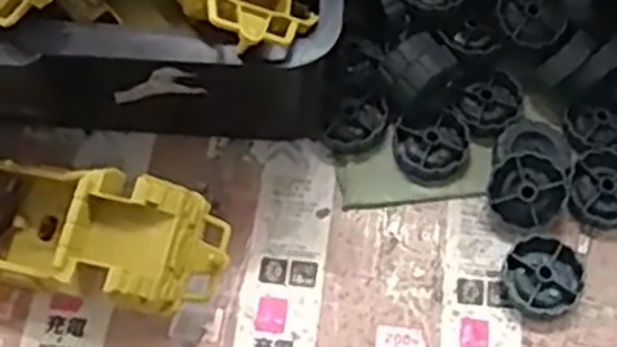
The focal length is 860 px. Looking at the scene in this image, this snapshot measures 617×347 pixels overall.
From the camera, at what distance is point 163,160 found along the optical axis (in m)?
0.447

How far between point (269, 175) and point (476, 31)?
0.136 metres

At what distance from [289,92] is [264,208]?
0.062 m

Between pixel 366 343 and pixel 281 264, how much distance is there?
5.6 centimetres

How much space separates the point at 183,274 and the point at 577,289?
184mm

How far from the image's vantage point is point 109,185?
368mm

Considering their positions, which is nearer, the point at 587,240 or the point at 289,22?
the point at 289,22

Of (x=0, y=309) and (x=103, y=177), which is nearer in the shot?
(x=103, y=177)

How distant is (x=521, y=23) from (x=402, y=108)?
79 mm

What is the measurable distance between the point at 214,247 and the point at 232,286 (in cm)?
4.6

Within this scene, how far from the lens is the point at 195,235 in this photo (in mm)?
376

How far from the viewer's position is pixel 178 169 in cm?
44.4

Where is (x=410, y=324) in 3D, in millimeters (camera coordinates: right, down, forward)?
(48, 71, 406)

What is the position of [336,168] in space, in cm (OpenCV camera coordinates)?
(1.5, -0.3, 44.1)

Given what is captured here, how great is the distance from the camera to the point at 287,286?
1.363 ft

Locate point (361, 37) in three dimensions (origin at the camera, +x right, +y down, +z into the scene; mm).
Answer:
(29, -75, 467)

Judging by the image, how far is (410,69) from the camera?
427mm

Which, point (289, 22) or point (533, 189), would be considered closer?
point (289, 22)

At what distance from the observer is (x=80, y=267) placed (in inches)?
14.22

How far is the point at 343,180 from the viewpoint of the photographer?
0.438 metres

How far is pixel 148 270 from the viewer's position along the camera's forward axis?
36.0 centimetres
